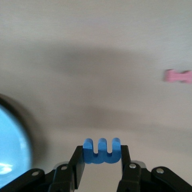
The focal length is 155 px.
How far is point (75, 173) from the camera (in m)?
0.12
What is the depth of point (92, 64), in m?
0.22
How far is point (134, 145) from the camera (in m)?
0.24
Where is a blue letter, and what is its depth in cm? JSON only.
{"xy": [101, 151], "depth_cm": 14.7}
